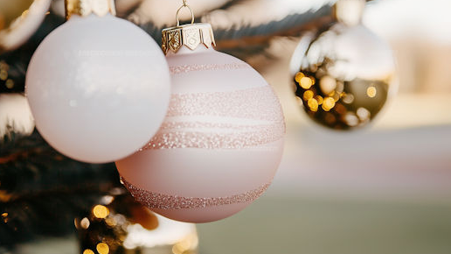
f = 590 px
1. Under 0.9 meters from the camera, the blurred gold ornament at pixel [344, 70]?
yes
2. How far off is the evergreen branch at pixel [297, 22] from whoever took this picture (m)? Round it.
0.37 meters
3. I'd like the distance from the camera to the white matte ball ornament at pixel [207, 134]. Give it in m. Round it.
0.26 meters
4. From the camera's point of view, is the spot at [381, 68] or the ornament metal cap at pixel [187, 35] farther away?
the spot at [381, 68]
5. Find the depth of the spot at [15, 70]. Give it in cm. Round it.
35 centimeters
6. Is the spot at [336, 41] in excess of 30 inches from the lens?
no
